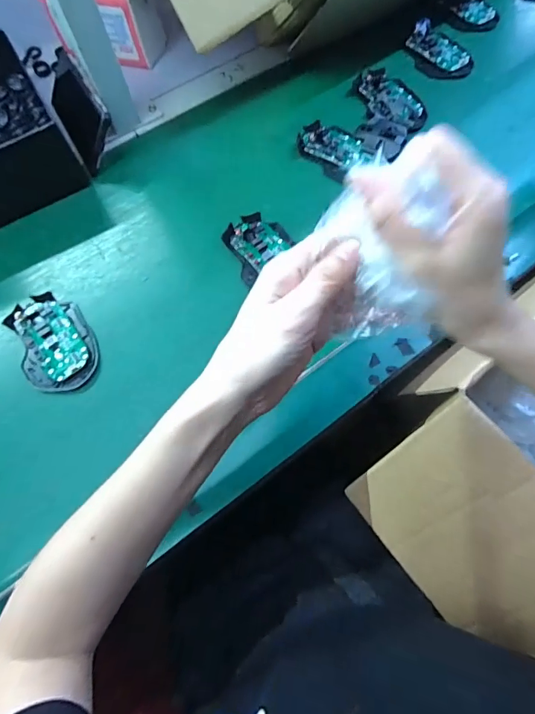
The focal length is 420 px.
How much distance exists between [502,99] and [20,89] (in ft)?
2.280

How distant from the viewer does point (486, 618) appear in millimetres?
371

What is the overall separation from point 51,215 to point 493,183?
1.760 feet

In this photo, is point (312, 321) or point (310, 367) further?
point (310, 367)

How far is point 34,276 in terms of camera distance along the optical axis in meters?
0.476

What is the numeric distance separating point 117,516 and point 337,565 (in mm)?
273

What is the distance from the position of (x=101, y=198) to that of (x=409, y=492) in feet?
1.613

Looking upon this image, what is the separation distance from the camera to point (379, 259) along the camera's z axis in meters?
0.219

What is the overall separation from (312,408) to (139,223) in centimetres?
30.5

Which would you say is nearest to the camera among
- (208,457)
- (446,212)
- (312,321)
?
(446,212)

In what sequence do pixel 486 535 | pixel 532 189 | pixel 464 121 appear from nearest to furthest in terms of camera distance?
pixel 486 535 < pixel 532 189 < pixel 464 121

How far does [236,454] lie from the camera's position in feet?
1.277

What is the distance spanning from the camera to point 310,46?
74.7 cm

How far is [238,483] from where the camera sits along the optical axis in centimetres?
38.5

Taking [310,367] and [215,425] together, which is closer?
[215,425]

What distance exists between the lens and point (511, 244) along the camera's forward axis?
0.457m

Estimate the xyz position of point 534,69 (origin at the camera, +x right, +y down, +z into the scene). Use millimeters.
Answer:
(397, -428, 588)

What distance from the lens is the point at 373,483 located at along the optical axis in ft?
1.352

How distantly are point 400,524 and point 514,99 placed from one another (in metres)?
0.598

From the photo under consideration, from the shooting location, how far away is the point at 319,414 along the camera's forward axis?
40.7 centimetres

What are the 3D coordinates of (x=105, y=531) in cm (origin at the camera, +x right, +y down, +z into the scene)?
(-9.2, 9.9, 24.6)

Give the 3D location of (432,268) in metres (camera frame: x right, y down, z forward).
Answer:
(0.083, -0.045, 0.206)

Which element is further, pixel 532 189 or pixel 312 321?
pixel 532 189
